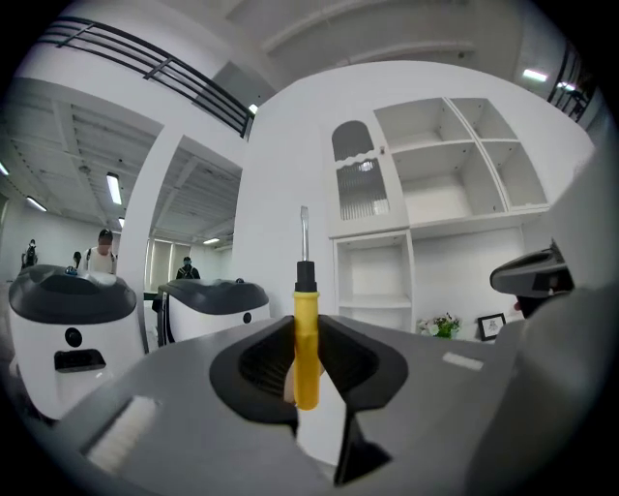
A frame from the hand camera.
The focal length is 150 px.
(1) Along the viewing direction, how far away is the handle @ column 305, row 340? Use inches.
Solution: 3.9 in
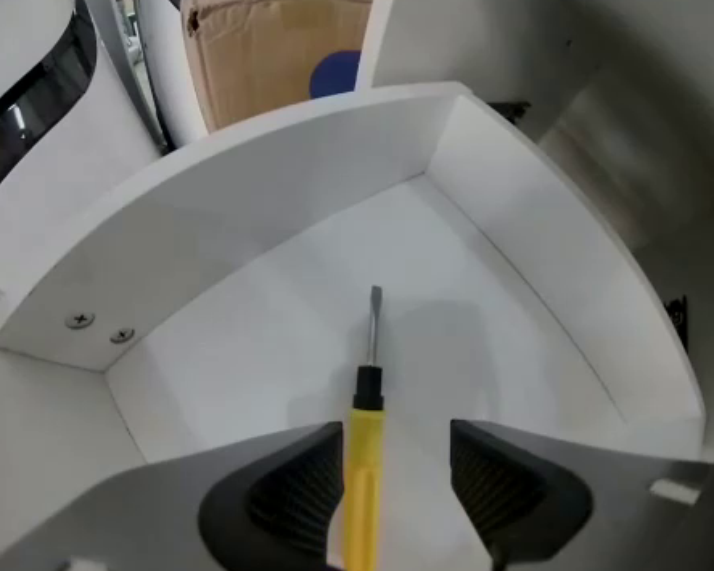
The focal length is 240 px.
(2) Along the viewing direction, how far away is the screwdriver @ column 362, row 470? Use inches.
Solution: 4.2 in
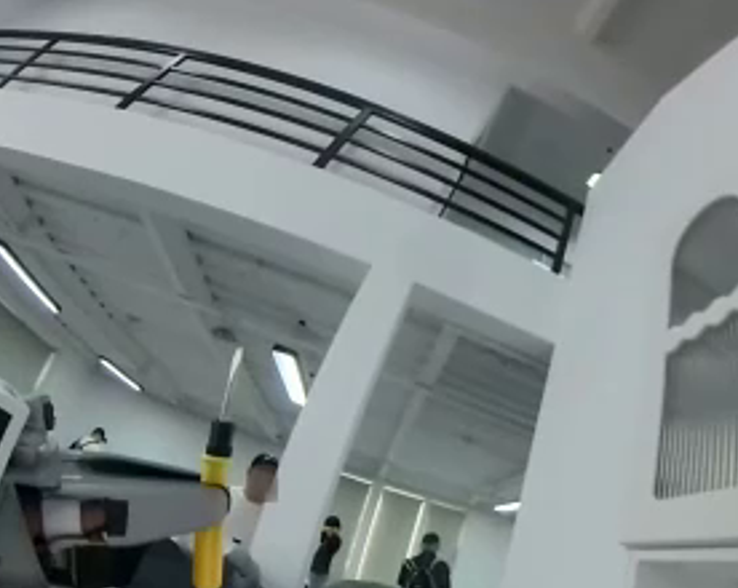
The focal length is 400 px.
(3) Along the viewing direction, how far away is the surface at column 354, row 388? Use inches.
Solution: 67.6 in
